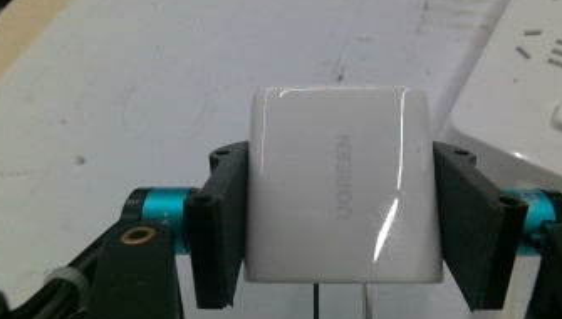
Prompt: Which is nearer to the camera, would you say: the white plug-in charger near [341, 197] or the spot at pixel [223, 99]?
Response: the white plug-in charger near [341, 197]

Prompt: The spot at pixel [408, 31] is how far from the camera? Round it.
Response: around 21 cm

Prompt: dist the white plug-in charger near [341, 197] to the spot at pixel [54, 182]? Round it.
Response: around 18 cm

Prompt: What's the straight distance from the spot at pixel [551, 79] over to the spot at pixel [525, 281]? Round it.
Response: around 9 cm

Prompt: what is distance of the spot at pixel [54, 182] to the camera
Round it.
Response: around 21 cm

